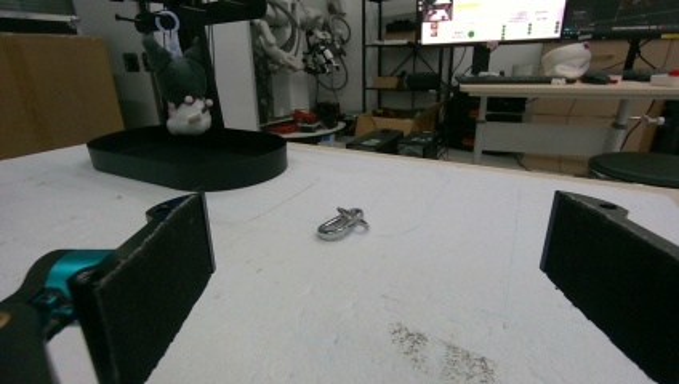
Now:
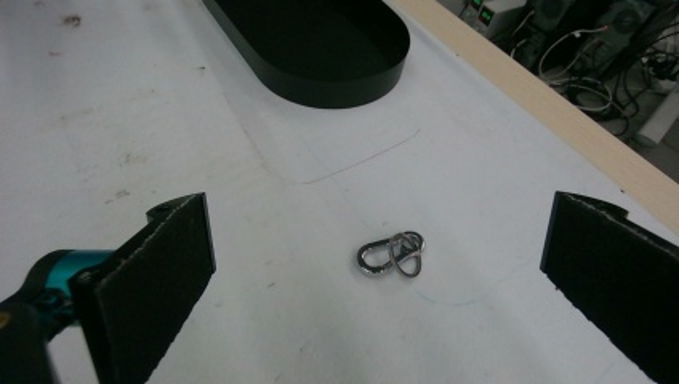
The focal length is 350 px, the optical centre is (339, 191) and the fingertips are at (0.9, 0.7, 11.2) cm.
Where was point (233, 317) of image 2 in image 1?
[236, 297]
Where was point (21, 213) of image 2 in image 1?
out of view
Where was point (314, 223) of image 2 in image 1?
[272, 232]
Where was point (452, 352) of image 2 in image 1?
[423, 250]
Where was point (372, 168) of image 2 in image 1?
[298, 200]
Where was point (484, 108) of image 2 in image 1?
[353, 161]
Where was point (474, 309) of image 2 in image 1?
[419, 229]
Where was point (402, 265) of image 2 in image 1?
[354, 228]
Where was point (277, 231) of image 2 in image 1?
[244, 245]
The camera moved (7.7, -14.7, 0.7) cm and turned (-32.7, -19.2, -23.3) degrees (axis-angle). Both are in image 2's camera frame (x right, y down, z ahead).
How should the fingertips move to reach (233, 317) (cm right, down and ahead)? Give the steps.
Same point in image 1: (236, 297)
Lens distortion: small
Corrected for the turn = (236, 297) rotated by (32.7, 19.2, 23.3) degrees = (364, 70)
Parallax in y = 70 - 317 = -247 px
Pixels from centre = 70 - 191 = -121 px
Depth = (focal length × move down - pixels from centre × move ahead) / parallax = (350 × (-14.7) - (-121) × 0.7) / (-247) = (-5145 - (-84.7)) / (-247) = -5060.3 / (-247) = 20.5 cm
Right of the camera ≈ -6.3 cm
Down from the camera ≈ 7.5 cm
From the fingertips = (right, down, depth) - fingertips = (-6.3, 7.5, 20.5) - (0.9, 0.7, 11.2) = (-7.2, 6.8, 9.3) cm
Would closing now pinch that exact spot? no
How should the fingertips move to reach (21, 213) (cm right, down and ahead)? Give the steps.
Same point in image 1: out of view, so can't triangulate
Estimated depth ≈ 23.1 cm
Right of the camera ≈ -21.2 cm
Down from the camera ≈ 1.5 cm
From the fingertips = (right, down, depth) - fingertips = (-21.2, 1.5, 23.1) - (0.9, 0.7, 11.2) = (-22.1, 0.8, 11.9) cm
Would closing now pinch that exact spot? no
